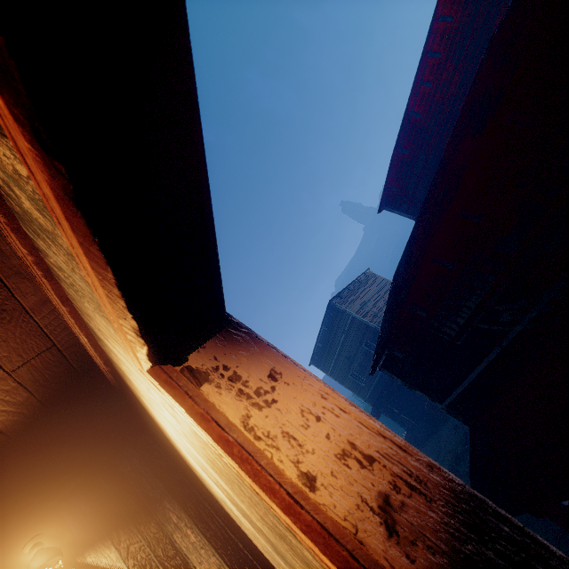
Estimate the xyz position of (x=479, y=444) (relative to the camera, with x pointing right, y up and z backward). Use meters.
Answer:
(4.88, -3.99, -7.11)

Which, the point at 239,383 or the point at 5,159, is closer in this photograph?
the point at 239,383

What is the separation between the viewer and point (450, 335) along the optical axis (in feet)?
22.6

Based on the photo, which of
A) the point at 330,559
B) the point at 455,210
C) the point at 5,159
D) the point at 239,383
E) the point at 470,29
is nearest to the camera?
the point at 330,559

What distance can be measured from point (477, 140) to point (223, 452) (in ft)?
19.2

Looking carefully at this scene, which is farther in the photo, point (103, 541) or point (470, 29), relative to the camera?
point (470, 29)

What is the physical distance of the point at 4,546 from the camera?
273cm

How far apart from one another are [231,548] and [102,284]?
137 inches

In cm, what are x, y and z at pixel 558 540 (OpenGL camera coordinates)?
(872, -816, -905)

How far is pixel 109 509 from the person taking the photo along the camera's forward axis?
120 inches

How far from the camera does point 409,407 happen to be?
922 inches

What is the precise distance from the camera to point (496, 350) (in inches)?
249

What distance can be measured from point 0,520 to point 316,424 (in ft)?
13.1

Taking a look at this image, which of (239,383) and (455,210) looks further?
(455,210)

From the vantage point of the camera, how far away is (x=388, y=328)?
7.95 meters

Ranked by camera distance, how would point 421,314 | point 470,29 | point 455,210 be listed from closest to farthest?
point 455,210 < point 421,314 < point 470,29

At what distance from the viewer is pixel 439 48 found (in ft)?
35.2

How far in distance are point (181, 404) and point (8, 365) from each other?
2.32 m

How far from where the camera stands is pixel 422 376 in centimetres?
811

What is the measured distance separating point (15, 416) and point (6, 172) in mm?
2337

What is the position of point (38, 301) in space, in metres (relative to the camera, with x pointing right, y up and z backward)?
(-1.85, -0.13, -2.15)

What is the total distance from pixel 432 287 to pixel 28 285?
690cm

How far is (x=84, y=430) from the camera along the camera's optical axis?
3.10 meters
